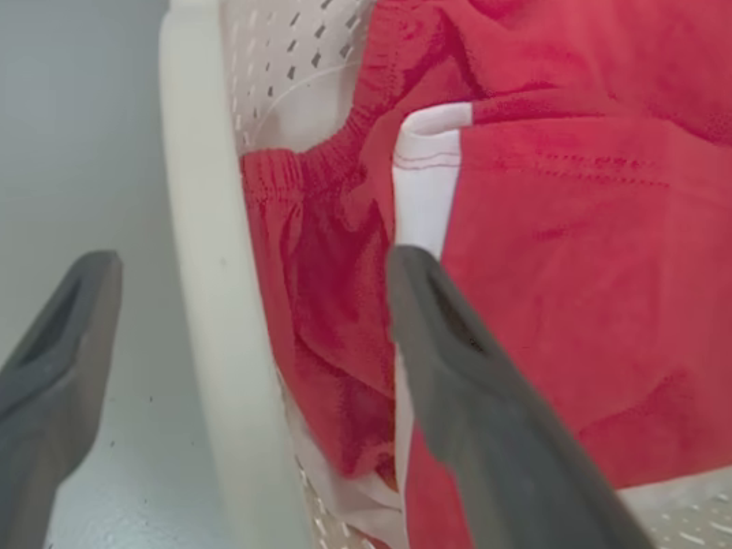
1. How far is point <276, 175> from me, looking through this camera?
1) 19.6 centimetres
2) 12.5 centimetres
1)
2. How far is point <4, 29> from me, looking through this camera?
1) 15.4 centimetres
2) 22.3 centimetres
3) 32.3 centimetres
2)
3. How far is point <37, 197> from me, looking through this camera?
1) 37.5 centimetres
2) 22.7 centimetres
2)
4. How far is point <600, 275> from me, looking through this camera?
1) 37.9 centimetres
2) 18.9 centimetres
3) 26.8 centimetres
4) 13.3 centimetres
2)
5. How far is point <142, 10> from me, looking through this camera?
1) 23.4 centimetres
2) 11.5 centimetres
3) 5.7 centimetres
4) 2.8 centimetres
1)
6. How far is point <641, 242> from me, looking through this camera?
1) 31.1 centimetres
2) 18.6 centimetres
2)
